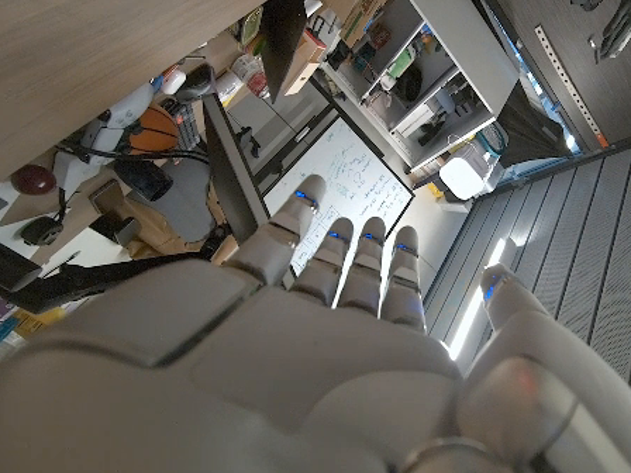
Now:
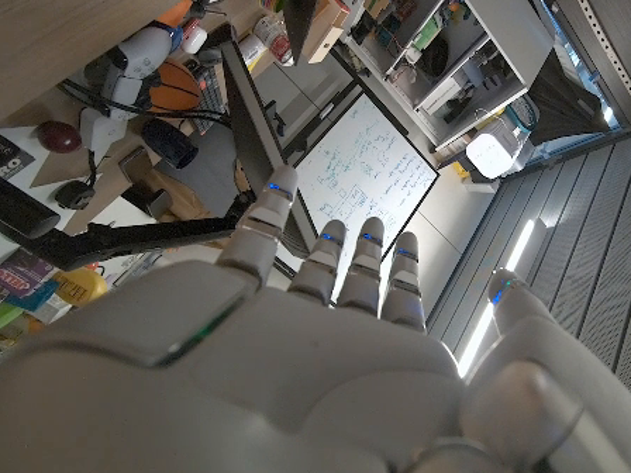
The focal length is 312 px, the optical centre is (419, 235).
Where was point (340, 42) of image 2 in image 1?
[316, 69]
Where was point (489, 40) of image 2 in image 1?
[459, 72]
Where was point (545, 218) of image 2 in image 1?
[515, 237]
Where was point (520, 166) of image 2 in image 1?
[491, 188]
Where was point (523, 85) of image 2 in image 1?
[491, 114]
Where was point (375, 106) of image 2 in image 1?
[351, 129]
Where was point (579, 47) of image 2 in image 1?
[542, 80]
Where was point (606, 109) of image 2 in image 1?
[568, 136]
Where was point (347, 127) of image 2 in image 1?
[322, 150]
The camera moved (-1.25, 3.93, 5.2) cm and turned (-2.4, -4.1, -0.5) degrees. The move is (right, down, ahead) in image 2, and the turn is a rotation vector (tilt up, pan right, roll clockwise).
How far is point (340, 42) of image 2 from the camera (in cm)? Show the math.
Match in image 1: (316, 69)
Lens distortion: small, but non-square pixels can throw off triangulation
Depth: about 228.0 cm
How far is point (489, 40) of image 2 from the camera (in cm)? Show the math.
Match in image 1: (459, 72)
Lens distortion: small, but non-square pixels can throw off triangulation
Depth: about 186.9 cm
